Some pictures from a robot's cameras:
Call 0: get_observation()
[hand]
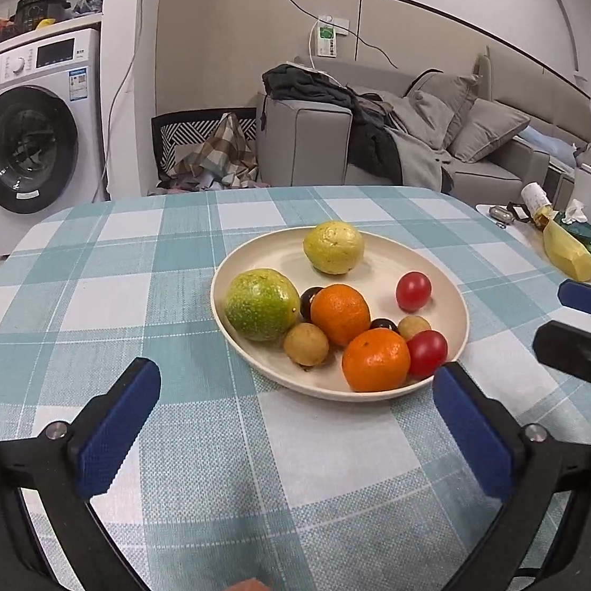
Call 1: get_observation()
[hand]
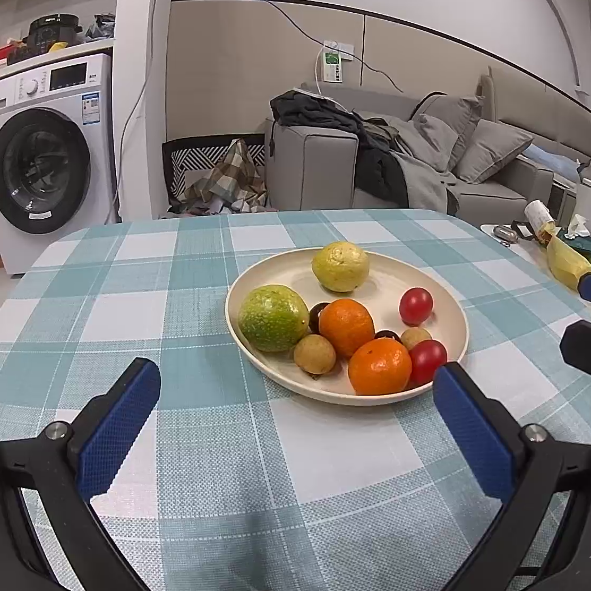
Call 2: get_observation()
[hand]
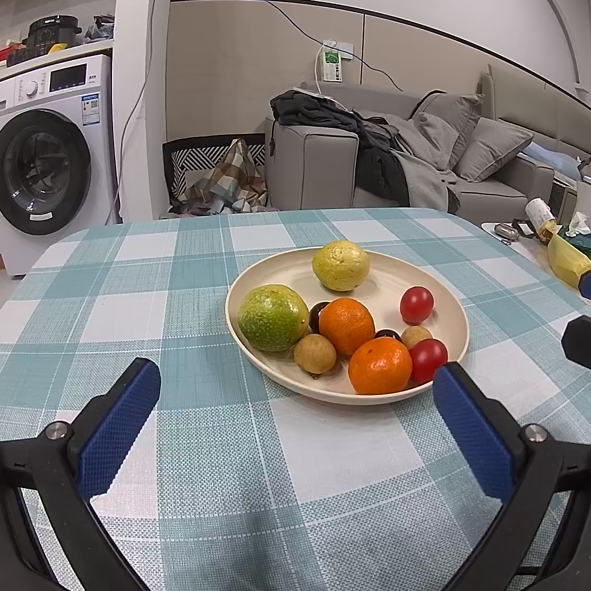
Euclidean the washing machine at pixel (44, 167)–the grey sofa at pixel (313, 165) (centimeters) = 113.0
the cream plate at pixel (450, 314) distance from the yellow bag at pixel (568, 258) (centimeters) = 50.8
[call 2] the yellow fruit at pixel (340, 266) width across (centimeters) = 5.0
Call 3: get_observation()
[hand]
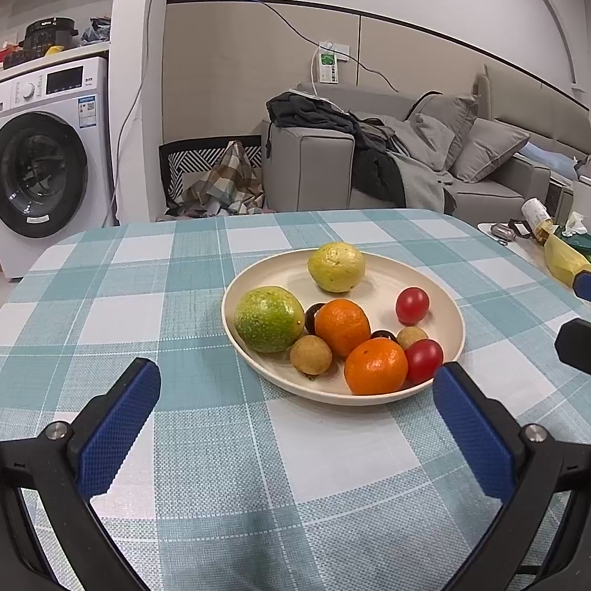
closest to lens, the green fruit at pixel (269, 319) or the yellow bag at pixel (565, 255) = green fruit
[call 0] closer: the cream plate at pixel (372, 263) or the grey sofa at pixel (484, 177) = cream plate
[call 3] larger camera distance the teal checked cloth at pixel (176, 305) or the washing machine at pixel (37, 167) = washing machine
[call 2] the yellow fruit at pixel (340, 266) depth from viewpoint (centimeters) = 28.6
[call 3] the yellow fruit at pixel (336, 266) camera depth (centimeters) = 28.7
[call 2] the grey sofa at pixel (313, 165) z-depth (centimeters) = 98.0
